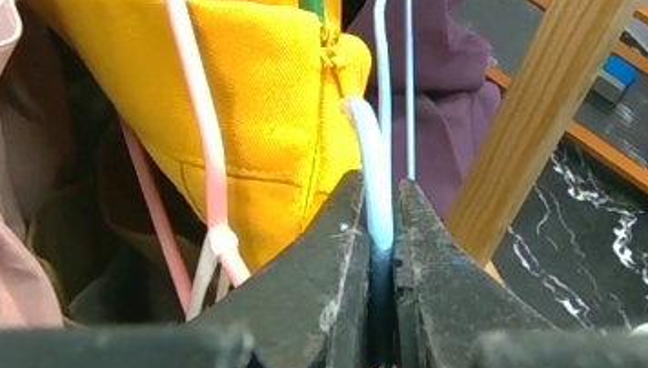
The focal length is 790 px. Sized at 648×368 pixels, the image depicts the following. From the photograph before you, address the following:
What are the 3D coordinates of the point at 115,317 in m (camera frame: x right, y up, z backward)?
(-0.079, -0.050, -0.317)

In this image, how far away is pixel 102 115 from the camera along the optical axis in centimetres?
29.1

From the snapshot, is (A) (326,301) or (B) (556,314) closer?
(A) (326,301)

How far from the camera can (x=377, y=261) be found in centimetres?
11.6

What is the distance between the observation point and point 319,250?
0.342 feet

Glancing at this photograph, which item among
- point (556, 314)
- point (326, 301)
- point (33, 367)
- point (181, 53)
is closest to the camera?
point (33, 367)

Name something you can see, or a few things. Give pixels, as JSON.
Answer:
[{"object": "hanger", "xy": [374, 173]}]

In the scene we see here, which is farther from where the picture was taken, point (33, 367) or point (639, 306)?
point (639, 306)

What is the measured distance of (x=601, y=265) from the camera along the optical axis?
712mm

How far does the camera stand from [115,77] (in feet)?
0.654

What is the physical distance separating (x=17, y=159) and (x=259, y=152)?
126 millimetres

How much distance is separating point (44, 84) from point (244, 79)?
0.129 metres

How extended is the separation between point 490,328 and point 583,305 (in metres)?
0.644

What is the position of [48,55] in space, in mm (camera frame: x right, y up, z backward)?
(-93, 44, -272)

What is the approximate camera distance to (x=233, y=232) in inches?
7.20

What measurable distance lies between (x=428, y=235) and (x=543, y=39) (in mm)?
384

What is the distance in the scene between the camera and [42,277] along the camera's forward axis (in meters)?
0.209

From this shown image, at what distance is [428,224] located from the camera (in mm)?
114
